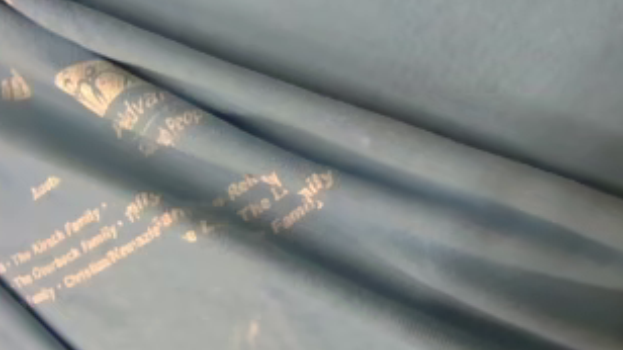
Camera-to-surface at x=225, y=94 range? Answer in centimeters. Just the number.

20.1

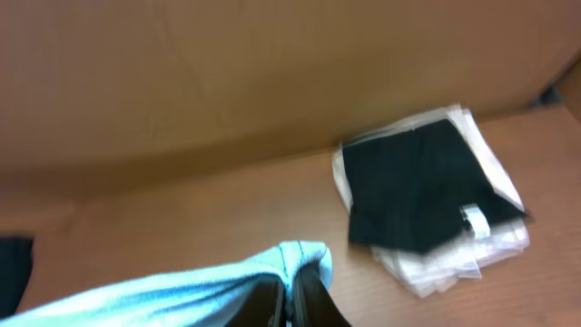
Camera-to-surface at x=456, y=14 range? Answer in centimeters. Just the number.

40.2

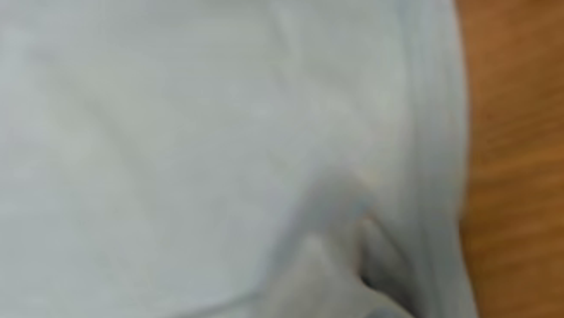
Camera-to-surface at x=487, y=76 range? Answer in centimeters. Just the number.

22.9

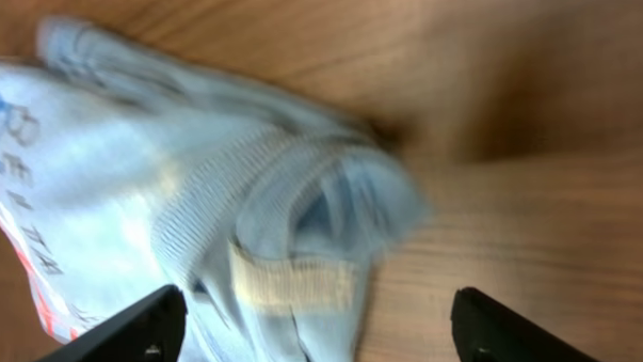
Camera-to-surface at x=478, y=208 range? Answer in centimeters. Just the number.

13.2

